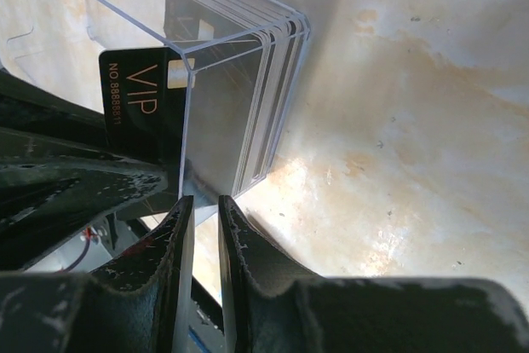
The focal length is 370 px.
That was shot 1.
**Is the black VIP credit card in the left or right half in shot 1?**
Left

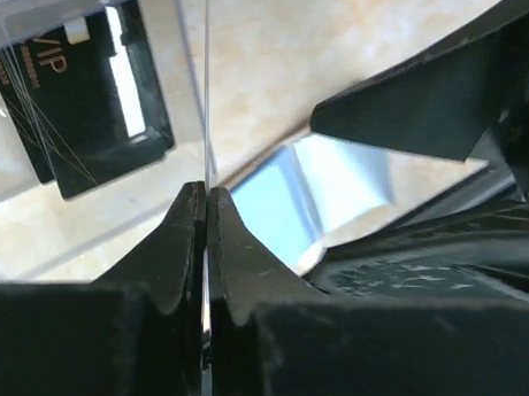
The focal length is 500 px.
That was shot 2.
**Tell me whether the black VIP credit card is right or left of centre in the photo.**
Left

